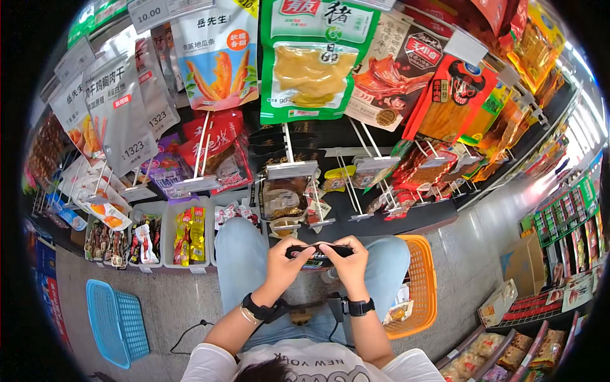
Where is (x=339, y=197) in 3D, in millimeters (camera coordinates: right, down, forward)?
(107, 36, 1029)

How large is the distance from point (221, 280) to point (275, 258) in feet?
0.781

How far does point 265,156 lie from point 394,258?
0.414 metres

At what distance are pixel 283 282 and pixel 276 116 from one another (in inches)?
11.81

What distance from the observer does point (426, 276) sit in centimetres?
73.0

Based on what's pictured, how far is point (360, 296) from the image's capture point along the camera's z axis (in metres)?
0.355

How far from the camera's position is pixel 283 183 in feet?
1.362

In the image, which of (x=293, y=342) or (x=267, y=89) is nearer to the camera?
(x=267, y=89)

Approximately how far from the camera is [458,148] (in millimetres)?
510

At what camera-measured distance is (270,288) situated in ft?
1.089

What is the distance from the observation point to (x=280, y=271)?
34.1 cm

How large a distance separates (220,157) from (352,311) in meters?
0.458

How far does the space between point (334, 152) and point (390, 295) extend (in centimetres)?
54.5

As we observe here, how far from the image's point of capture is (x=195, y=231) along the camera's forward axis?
73.2cm

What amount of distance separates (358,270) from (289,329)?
275mm

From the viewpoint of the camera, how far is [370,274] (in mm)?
482

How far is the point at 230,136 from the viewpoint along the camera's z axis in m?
0.413

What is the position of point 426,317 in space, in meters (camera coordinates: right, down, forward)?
(0.477, 0.557, 0.635)

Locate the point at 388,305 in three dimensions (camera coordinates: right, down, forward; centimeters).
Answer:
(19.1, 31.3, 44.7)
